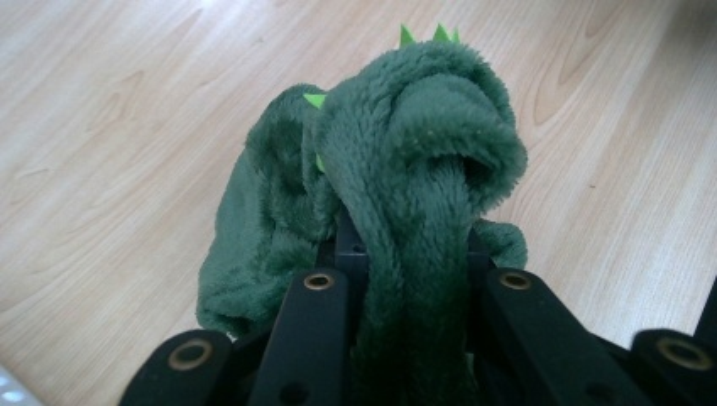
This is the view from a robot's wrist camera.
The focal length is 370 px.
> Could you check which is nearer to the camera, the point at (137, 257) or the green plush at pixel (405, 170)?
The green plush at pixel (405, 170).
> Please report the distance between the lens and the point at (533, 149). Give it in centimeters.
Roughly 24.7 centimeters.
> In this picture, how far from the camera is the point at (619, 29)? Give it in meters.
Roughly 0.272 meters.
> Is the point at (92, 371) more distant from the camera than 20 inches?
No.
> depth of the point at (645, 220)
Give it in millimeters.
Roughly 229 millimeters.
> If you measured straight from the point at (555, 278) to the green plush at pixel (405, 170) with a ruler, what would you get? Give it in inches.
Roughly 7.5 inches.
